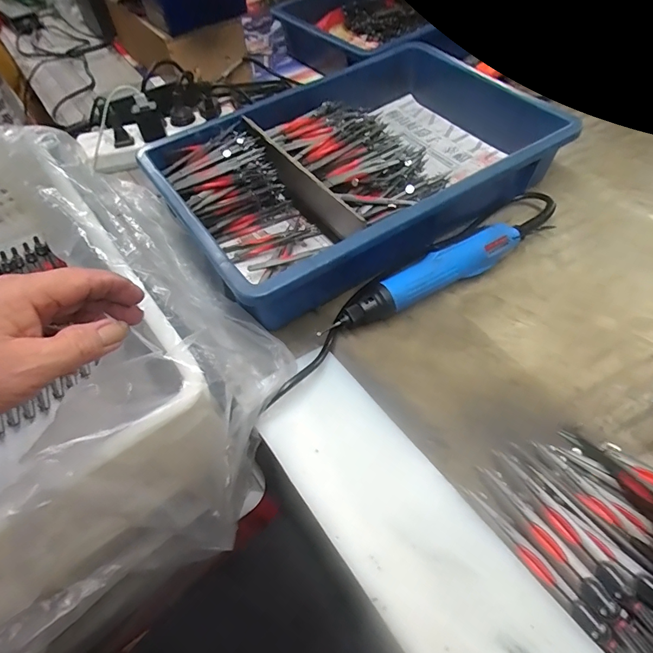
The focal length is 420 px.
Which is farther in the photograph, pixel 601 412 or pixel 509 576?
pixel 601 412

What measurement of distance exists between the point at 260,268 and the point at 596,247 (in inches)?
14.42

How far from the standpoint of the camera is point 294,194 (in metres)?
0.519

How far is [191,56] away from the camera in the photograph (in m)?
0.649

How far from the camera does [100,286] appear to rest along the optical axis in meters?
0.249

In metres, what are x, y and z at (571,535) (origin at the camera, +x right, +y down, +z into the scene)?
(0.163, 0.139, 0.279)

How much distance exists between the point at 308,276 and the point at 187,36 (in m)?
0.513

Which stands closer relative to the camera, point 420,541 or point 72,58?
point 420,541

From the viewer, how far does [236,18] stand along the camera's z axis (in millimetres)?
672

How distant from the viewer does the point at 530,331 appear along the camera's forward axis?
40.4cm

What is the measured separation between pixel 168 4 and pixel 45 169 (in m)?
0.353

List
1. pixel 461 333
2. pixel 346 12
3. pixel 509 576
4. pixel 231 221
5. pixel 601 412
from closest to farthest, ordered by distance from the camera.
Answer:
pixel 509 576, pixel 601 412, pixel 461 333, pixel 231 221, pixel 346 12

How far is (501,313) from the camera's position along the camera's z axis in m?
0.417

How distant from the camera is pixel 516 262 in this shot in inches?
17.66

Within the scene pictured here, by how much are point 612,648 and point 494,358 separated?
0.699 ft

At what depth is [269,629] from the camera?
14.37 inches

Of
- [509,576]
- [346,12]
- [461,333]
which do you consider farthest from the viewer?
[346,12]

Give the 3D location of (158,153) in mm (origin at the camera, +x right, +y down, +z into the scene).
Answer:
(-196, -202, 492)

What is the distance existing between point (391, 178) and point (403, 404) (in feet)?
0.787

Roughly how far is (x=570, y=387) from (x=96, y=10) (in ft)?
3.524

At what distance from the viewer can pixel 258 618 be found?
364 millimetres

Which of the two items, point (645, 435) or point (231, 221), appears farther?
point (231, 221)

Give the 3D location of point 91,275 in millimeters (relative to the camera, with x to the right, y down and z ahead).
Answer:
(-135, -29, 242)
